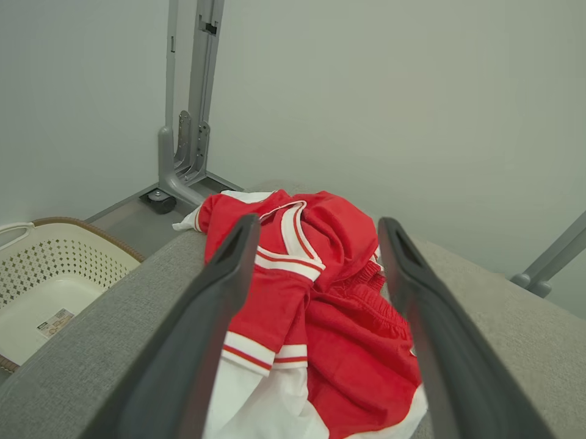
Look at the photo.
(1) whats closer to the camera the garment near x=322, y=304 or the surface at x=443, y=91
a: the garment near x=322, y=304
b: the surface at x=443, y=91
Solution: a
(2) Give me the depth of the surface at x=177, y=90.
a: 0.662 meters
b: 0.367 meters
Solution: a
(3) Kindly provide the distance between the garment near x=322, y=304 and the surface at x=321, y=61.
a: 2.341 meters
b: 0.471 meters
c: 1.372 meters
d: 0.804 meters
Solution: b
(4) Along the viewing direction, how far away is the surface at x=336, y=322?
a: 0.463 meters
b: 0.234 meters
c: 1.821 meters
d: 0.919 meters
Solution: b
